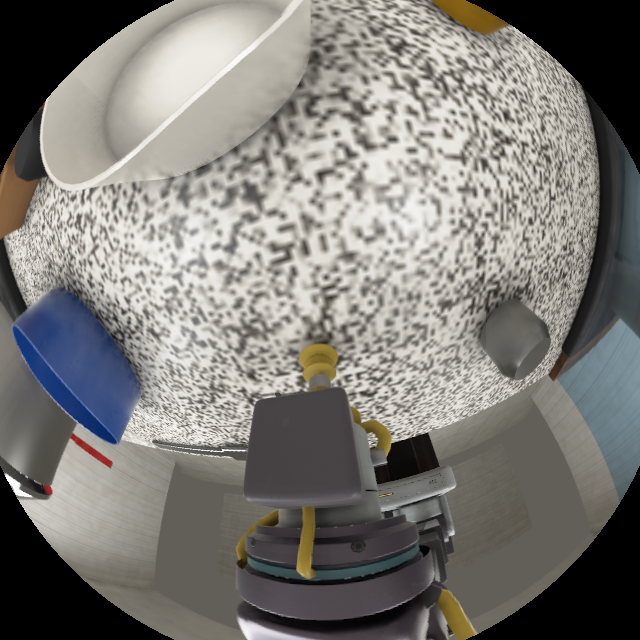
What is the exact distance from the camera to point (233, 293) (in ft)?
0.38

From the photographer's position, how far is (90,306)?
0.11m

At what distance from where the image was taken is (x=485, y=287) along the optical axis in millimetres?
120

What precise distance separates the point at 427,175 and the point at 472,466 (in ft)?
24.00

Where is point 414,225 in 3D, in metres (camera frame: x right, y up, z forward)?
(0.051, 0.051, 0.098)

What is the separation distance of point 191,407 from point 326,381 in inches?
6.75

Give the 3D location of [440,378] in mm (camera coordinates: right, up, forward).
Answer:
(113, -55, 172)

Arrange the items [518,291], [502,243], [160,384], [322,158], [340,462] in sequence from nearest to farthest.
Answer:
[340,462] < [322,158] < [502,243] < [518,291] < [160,384]

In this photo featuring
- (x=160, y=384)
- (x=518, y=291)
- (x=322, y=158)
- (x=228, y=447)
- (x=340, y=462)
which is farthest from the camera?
(x=228, y=447)

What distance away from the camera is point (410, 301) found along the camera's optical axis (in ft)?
0.41

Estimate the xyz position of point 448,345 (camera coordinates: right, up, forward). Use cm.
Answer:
(10.3, -2.1, 14.8)

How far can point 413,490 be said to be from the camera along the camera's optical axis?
17.70 inches

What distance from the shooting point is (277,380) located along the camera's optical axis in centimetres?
16.0

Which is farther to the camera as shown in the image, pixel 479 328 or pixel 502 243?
pixel 479 328

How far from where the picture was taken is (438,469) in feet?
1.57

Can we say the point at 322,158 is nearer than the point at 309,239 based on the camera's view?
Yes

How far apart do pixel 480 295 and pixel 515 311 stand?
0.113 feet

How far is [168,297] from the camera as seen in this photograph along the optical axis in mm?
115

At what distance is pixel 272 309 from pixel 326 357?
4.3 cm

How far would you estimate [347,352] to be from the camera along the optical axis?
14.6 cm

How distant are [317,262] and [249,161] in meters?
0.06

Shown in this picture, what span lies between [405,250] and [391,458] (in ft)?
3.08
